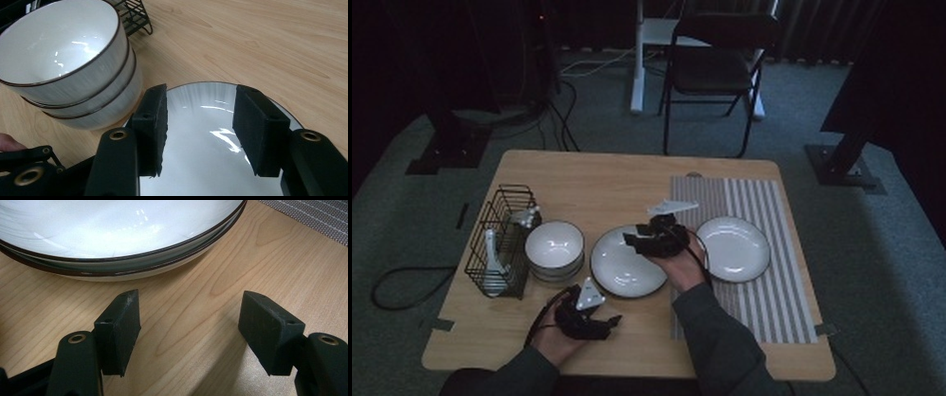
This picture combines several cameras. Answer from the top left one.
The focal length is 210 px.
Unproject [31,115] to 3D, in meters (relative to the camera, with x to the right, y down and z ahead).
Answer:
(-0.203, 0.025, 0.298)

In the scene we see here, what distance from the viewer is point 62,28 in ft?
0.728

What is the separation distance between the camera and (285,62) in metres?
0.253

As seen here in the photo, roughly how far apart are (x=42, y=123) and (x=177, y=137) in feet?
0.644

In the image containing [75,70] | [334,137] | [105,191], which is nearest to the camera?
[105,191]

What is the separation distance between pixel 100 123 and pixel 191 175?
0.337 ft

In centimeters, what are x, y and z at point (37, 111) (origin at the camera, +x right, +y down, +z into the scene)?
(-19.6, 1.9, 30.1)

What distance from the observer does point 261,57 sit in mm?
267

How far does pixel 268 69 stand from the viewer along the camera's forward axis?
0.253 meters

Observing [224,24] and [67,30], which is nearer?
[67,30]

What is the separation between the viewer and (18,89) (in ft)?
0.514

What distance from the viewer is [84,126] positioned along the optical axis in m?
0.209

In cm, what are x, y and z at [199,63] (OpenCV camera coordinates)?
(3.6, -4.8, 28.4)

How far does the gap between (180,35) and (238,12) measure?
4.04 inches

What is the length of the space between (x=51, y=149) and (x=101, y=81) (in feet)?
0.265

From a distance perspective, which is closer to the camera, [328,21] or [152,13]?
[328,21]

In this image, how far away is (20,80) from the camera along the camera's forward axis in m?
0.190

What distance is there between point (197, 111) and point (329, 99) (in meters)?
0.141

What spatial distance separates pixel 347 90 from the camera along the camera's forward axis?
8.44 inches

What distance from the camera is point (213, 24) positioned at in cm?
32.6

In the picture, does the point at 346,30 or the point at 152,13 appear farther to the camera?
the point at 152,13

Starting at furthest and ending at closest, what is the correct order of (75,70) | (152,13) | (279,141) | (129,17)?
(152,13) > (129,17) > (75,70) > (279,141)

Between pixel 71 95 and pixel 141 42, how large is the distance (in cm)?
19.6
